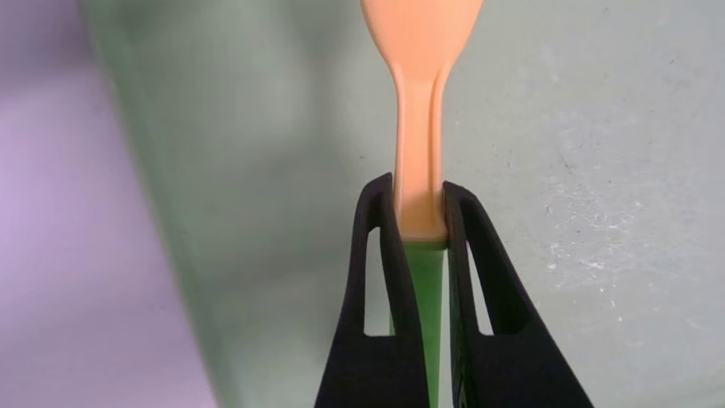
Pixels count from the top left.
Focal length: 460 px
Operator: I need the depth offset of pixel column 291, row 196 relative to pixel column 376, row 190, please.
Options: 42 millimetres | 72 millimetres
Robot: 42 millimetres
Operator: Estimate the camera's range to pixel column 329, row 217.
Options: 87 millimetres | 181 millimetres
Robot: 181 millimetres
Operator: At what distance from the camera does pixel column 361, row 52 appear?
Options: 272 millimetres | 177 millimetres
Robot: 177 millimetres
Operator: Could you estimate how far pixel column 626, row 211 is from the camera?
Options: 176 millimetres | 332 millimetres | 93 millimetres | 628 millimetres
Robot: 176 millimetres
